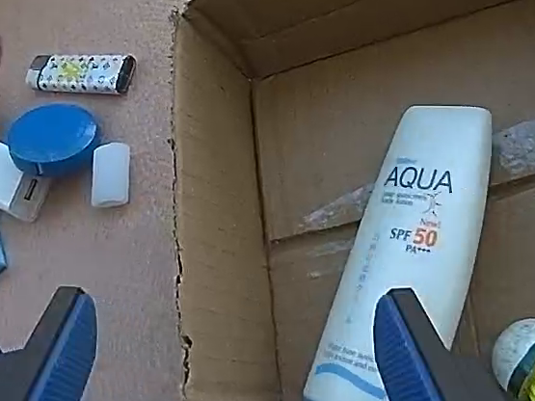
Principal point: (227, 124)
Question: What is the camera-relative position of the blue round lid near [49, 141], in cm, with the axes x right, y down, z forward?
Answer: (-9.6, -0.3, 30.2)

